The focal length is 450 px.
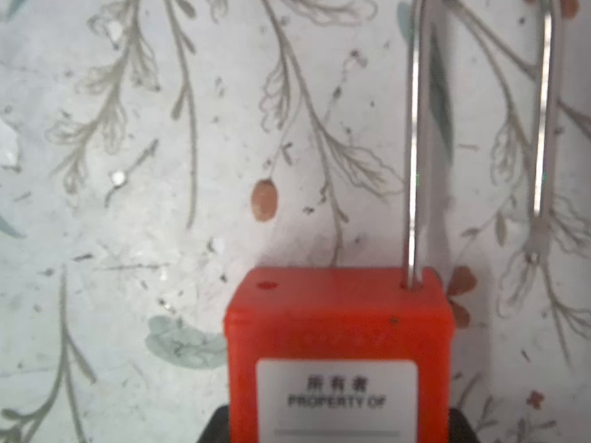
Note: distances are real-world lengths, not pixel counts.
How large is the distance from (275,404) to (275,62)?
2.30 inches

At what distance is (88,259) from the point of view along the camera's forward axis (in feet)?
0.327

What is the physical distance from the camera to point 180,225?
9.5 centimetres

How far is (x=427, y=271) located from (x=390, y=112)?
0.102ft

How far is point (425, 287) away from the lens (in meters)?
0.085

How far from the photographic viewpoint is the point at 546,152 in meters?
0.083

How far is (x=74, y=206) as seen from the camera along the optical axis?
9.7 centimetres

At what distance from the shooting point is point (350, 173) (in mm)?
89

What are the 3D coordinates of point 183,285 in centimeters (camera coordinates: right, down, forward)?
(-2.3, 1.2, 9.9)

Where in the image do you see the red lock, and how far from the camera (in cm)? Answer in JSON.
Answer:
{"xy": [338, 338], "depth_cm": 7.8}

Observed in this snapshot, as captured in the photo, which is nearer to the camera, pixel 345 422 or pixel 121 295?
pixel 345 422

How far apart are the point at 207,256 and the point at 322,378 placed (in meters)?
0.034

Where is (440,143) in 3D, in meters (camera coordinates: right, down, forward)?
(0.029, -0.015, 0.085)

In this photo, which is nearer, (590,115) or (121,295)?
(590,115)

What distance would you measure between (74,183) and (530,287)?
9.6cm

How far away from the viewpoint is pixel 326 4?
8.1cm

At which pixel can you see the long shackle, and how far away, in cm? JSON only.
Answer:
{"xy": [413, 139], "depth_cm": 8.5}

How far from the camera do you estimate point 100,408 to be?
0.357 ft
